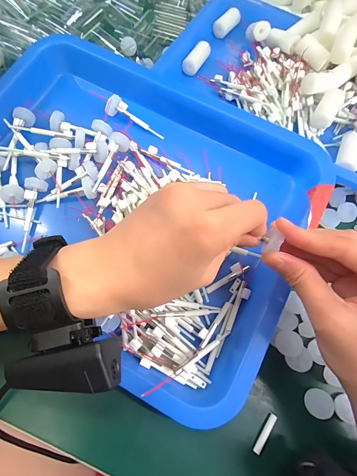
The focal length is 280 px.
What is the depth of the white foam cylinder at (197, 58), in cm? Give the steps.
Edge pixels: (208, 42), (184, 73)
Actual size: about 4.7 cm
Size in pixels = sqrt((208 - 184)^2 + (73 - 42)^2) = 39 px
Depth = focal length * actual size / size in pixels = 280 * 4.7 / 39 = 33.7 cm
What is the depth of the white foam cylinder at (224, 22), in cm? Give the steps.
Edge pixels: (213, 35), (239, 10)
Actual size: about 4.6 cm
Size in pixels = sqrt((239 - 213)^2 + (35 - 10)^2) = 36 px
Depth = focal length * actual size / size in pixels = 280 * 4.6 / 36 = 35.8 cm
